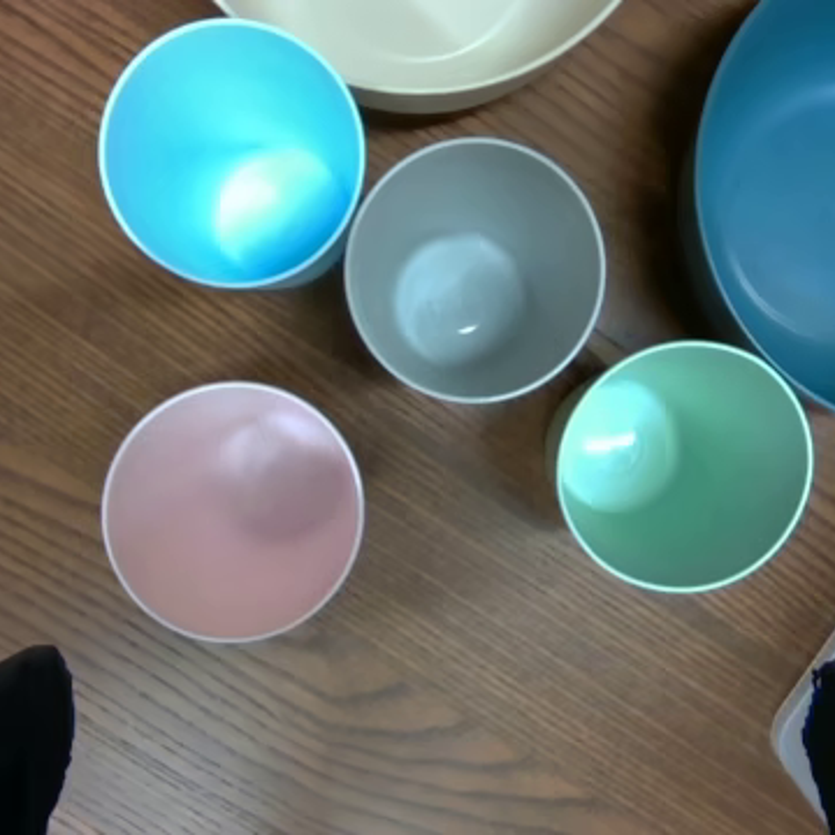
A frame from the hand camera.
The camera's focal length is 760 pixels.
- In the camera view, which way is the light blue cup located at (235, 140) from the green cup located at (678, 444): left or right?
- Left
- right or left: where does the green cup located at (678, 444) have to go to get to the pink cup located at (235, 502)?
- Left
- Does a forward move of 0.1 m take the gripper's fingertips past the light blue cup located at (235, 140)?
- No
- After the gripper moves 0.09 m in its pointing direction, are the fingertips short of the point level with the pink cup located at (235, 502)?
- Yes
